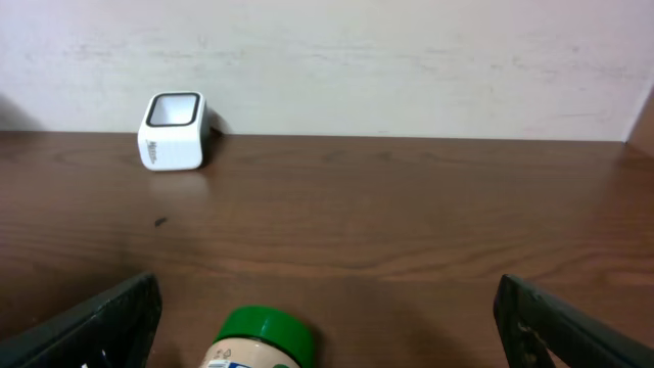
Quick one: the point at column 143, row 141 or the point at column 73, row 277, which is farther out from the camera? Answer: the point at column 143, row 141
Which one's nearer, the point at column 254, row 186 or the point at column 598, row 121? Answer: the point at column 254, row 186
So how far away from us is the point at column 600, row 144 in this picture? (in centimetres) Answer: 60.4 centimetres
The point at column 451, row 75 is how far from the camera? (in centimetres) Answer: 55.8 centimetres
What is the depth value of the point at column 134, row 77? (in centimetres) Answer: 57.1 centimetres
distance from the point at column 600, row 144 to the point at column 143, row 141? (in centimetres) Answer: 77.8 centimetres
For the log: distance between the point at column 134, row 77 and the point at column 451, row 75? (in centimetres) Answer: 54.4 centimetres
